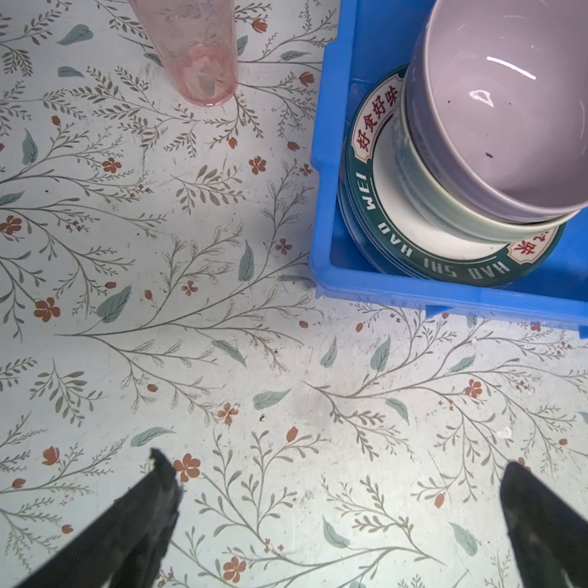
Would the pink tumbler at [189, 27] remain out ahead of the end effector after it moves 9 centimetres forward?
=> yes
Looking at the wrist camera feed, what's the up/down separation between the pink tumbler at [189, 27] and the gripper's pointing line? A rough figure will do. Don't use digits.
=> fourteen centimetres up
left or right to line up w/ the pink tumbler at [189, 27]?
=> left
